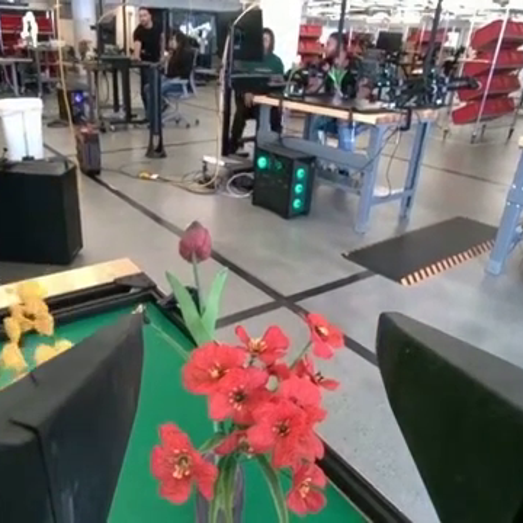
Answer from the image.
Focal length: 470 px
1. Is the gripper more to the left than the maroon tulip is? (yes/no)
no
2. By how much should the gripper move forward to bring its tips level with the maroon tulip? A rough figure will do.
In the gripper's forward direction, the gap from the tips to the maroon tulip measures 15 in.
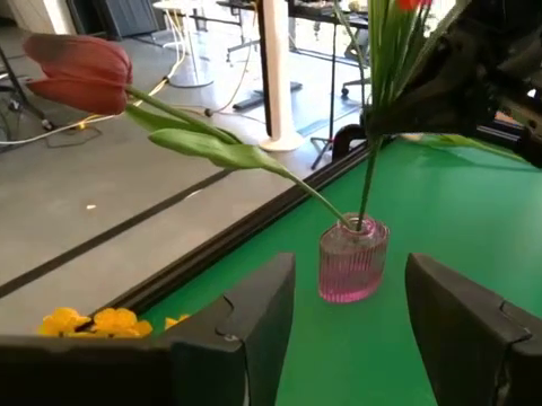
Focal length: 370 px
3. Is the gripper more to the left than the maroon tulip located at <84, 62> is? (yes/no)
no
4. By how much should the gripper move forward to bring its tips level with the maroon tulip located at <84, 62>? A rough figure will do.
In the gripper's forward direction, the gap from the tips to the maroon tulip located at <84, 62> measures 3 in.
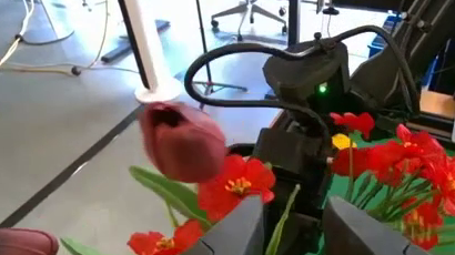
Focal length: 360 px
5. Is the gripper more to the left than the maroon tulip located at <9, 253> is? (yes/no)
no
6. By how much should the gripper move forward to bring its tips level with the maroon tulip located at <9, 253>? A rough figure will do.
In the gripper's forward direction, the gap from the tips to the maroon tulip located at <9, 253> measures 3 in.
